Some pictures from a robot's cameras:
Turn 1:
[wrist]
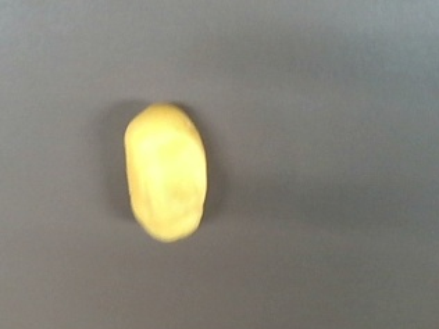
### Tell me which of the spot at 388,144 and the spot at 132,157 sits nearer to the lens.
spot at 132,157

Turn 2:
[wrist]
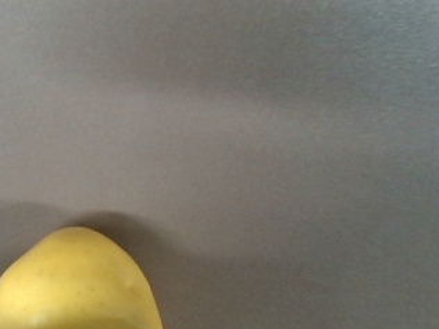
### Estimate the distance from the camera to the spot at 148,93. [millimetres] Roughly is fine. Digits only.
170

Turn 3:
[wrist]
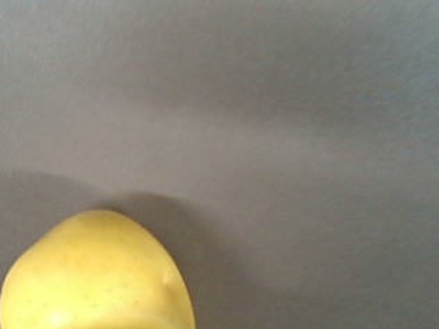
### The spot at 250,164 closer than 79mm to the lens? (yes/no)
no

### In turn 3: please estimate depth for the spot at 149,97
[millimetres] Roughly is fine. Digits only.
161

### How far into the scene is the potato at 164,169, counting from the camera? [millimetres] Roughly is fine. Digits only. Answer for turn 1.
340

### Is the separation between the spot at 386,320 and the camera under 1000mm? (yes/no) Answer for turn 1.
yes

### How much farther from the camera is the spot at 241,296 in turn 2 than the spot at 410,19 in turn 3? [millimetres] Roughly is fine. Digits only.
37

